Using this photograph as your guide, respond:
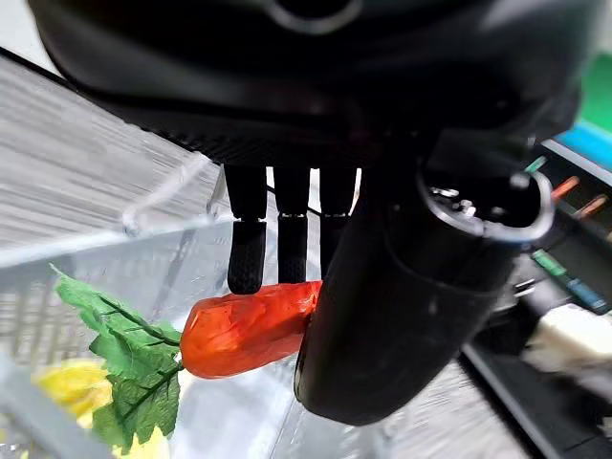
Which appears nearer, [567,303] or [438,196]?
[438,196]

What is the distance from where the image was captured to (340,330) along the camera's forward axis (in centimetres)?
7.7

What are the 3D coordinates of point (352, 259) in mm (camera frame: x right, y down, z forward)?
(8, 5, 69)

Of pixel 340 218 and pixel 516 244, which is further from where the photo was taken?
pixel 340 218

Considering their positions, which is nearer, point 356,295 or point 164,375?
point 356,295

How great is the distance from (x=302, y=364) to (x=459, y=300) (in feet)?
0.202

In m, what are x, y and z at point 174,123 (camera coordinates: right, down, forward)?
(-0.032, -0.026, 0.064)

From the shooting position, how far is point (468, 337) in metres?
0.067

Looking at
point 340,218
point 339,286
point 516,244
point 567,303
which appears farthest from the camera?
point 567,303

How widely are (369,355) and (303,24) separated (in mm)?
73

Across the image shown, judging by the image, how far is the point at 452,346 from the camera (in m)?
0.068

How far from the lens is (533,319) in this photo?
0.224 meters

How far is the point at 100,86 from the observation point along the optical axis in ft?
0.186

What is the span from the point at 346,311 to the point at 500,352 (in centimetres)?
25.5

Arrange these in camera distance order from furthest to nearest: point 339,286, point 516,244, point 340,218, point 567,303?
1. point 567,303
2. point 340,218
3. point 339,286
4. point 516,244

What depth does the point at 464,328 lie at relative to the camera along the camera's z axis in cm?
6.4

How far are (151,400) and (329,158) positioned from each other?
179 millimetres

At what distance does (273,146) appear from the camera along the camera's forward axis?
69 mm

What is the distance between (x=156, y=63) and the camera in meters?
0.051

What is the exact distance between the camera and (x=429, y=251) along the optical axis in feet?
0.186

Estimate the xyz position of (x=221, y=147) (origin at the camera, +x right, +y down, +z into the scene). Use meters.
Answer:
(-0.025, -0.023, 0.073)

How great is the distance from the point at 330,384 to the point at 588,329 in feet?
0.715
